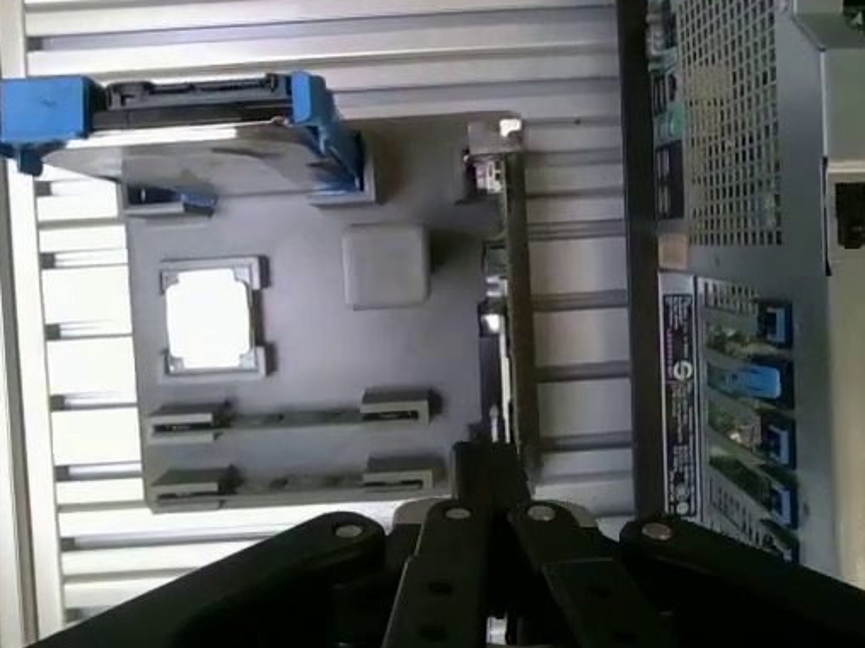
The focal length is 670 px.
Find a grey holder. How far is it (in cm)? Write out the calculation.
Pixel: (383, 265)
Edges: (343, 266), (429, 266)
Span in pixels = 429 - 343 = 86 px
Real span ≈ 2.9 cm
Distance = focal length · real span / span in pixels = 670 · 2.9 / 86 = 22.6 cm
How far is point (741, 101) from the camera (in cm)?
25.2
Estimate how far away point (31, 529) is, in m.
0.378
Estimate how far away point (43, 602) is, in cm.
37.3
